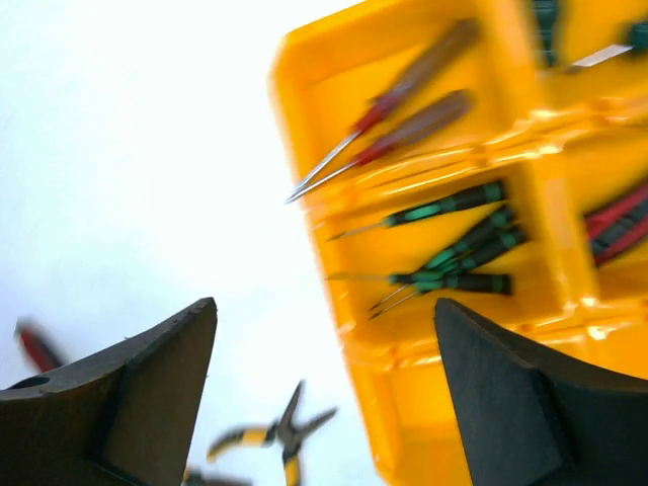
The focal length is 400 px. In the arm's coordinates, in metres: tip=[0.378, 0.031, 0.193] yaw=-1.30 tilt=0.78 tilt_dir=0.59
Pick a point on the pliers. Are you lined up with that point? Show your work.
Pliers: at (281, 429)
Spot straight below the gripper: (399, 246)
Gap right in the image ≈ -0.115 m
Gap up in the image ≈ -0.188 m
Image right, in the arm's axes = (cos(yaw), sin(yaw)) = (cos(-1.30), sin(-1.30)) = (0.267, -0.964)
Image up, in the arm's axes = (-sin(yaw), cos(yaw)) = (0.964, 0.267)
Move = gap right × image right + gap up × image up = -0.115 × (0.267, -0.964) + (-0.188) × (0.964, 0.267) = (-0.212, 0.061) m
Target = tip + move = (0.378, 0.031) + (-0.212, 0.061) = (0.166, 0.092) m
Distance to move = √((-0.212)² + 0.061²) = 0.221 m
Lined up (within 0.02 m)? 0.221 ≥ 0.02, so no
